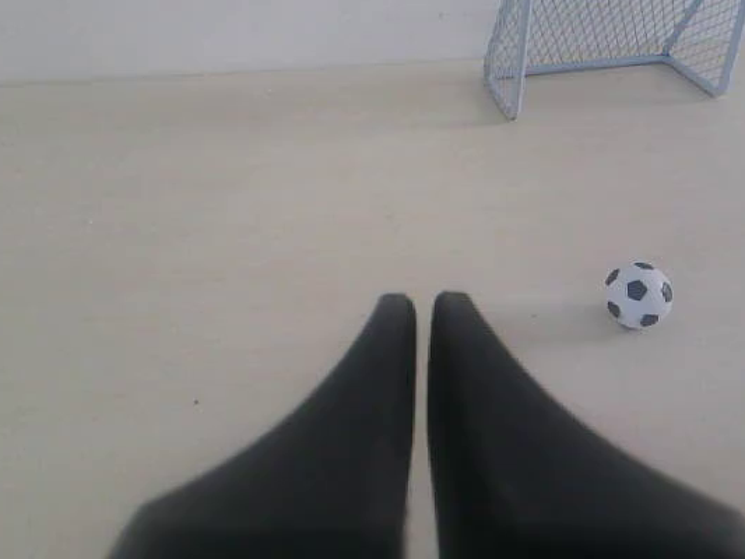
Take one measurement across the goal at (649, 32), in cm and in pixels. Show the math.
Real size: about 21.5 cm
Opposite edges: (490, 43), (742, 26)
Apparent size = sqrt((742 - 490)^2 + (43 - 26)^2) = 253 px
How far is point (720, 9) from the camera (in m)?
0.645
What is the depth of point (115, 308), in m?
0.388
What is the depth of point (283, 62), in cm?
66.2
